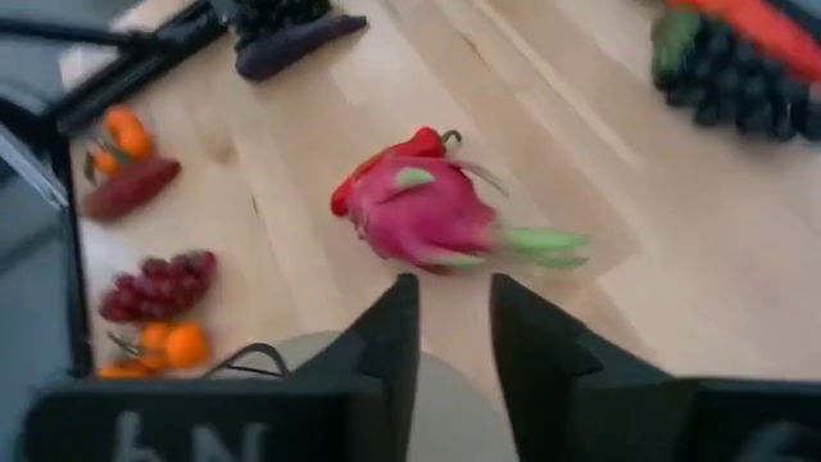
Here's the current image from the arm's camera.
* **forward reach from the fingertips to the dragon fruit at (423, 211):** 20.0 cm
